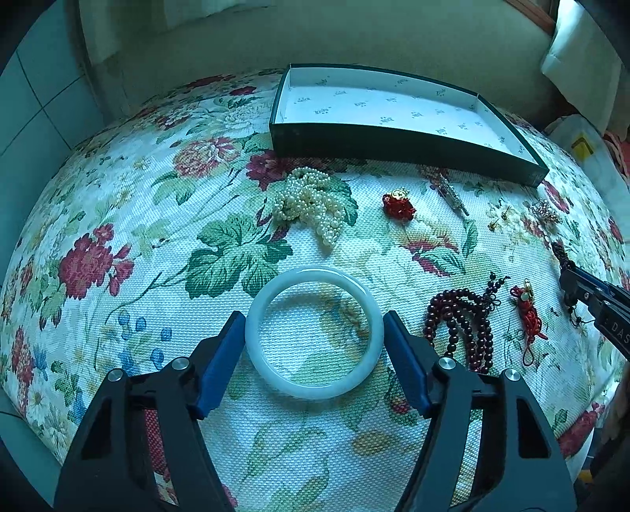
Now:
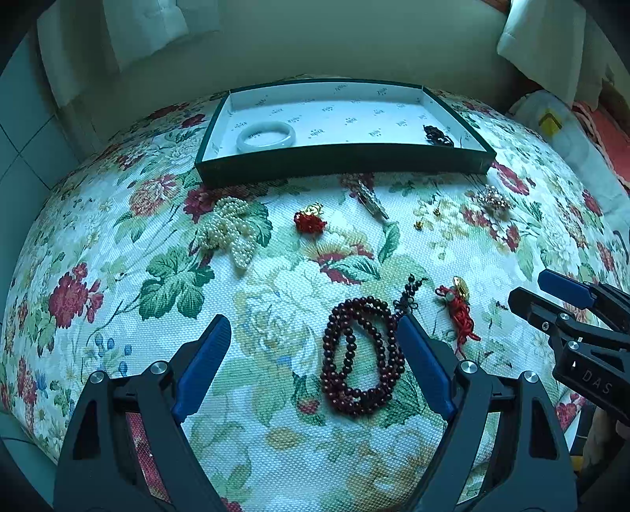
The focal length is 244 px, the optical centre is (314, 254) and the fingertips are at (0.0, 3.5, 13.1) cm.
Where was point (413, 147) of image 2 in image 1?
[482, 148]
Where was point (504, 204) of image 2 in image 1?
[554, 219]
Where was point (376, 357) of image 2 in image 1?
[466, 351]
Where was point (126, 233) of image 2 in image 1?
[169, 194]
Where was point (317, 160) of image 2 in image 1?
[398, 144]
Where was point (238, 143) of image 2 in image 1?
[306, 116]
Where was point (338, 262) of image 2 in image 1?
[428, 252]
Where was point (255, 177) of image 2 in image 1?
[335, 150]
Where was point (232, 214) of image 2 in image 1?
[313, 185]
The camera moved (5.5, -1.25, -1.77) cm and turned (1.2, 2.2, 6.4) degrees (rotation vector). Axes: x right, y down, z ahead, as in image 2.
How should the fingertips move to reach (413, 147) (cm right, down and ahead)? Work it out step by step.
Same point in image 1: (482, 148)
Lens distortion: too large to triangulate
Depth by eye ~ 20.4 cm
Right of the camera ~ 9.5 cm
Down from the camera ~ -10.3 cm
Offset = (right, down, depth) - fingertips = (9.5, -10.3, 20.4) - (0.0, 3.5, 13.1) = (9.5, -13.8, 7.3) cm
Is that point where the fingertips would close? no
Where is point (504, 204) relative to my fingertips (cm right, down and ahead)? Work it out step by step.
Same point in image 1: (554, 219)
Lens distortion: too large to triangulate
Depth by eye ~ 19.4 cm
Right of the camera ~ 20.0 cm
Down from the camera ~ -5.3 cm
Offset = (right, down, depth) - fingertips = (20.0, -5.3, 19.4) - (0.0, 3.5, 13.1) = (20.0, -8.8, 6.3) cm
Is that point where the fingertips would close? no
